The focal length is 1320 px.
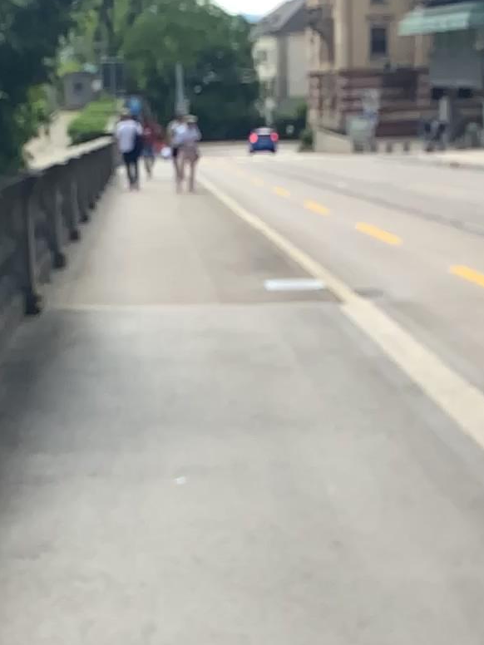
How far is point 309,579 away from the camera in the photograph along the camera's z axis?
399 centimetres

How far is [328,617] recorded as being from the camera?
3.71 m

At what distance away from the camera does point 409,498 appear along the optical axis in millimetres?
4736

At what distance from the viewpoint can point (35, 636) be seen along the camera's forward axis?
3.58 m
